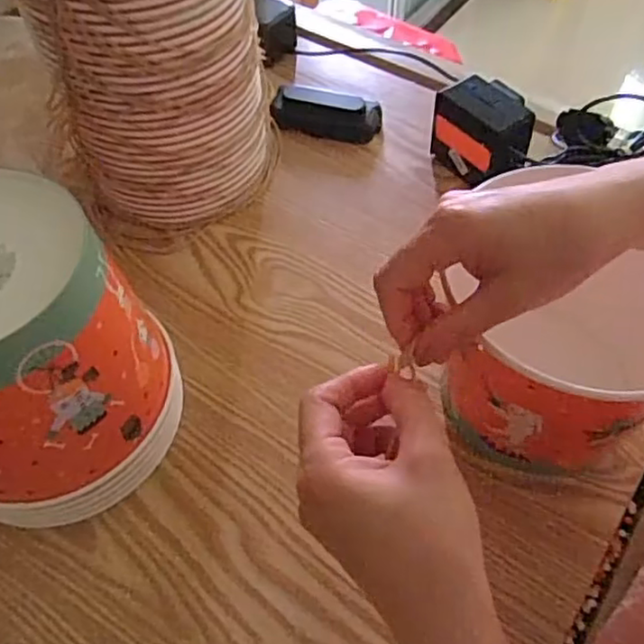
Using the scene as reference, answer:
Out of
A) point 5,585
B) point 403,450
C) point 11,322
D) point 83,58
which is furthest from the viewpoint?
point 83,58

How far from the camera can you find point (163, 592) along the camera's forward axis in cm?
38.9

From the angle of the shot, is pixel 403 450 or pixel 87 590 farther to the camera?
pixel 87 590

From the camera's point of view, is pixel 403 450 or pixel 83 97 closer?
pixel 403 450

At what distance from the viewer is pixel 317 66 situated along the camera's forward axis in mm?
666

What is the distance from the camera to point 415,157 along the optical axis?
60.3 centimetres

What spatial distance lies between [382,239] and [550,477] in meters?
0.23

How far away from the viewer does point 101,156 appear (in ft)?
1.66

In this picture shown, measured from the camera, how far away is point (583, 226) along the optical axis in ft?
0.93

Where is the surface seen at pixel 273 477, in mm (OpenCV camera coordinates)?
(-32, 102, 427)

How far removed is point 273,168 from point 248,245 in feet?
0.31

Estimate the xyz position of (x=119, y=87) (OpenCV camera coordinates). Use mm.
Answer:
(-142, -164, 454)

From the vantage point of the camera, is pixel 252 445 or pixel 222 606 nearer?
pixel 222 606

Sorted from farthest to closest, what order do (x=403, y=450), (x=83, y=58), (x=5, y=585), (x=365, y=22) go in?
(x=365, y=22) → (x=83, y=58) → (x=5, y=585) → (x=403, y=450)

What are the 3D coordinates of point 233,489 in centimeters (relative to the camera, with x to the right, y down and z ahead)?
(-5.8, 10.9, 42.4)

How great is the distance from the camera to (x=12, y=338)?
0.30 m

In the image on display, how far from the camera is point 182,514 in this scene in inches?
16.35

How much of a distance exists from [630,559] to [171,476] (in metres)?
0.30

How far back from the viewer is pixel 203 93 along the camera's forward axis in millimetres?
474

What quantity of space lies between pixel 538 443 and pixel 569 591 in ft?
0.30

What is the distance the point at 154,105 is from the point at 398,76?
0.31 meters

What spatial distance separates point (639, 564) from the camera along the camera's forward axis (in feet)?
1.29

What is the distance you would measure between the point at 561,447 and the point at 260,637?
22.3 cm
